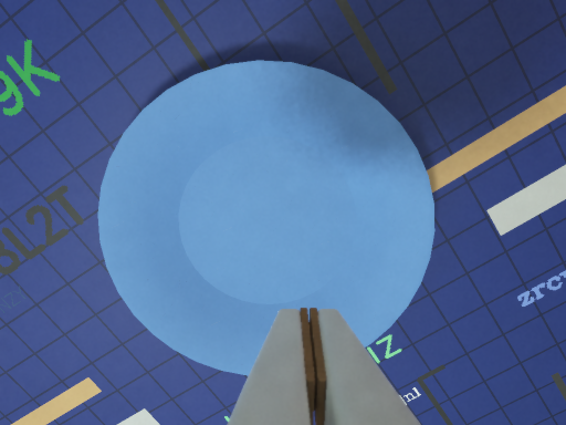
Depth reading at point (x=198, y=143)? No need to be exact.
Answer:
Approximately 247mm
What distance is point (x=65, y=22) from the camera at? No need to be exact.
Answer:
Approximately 235mm
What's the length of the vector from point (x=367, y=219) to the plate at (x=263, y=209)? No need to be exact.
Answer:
Approximately 59mm
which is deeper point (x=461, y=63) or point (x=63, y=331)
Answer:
Point (x=63, y=331)
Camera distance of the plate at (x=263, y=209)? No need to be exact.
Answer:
Approximately 263mm
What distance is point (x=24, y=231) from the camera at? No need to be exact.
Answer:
Approximately 271mm
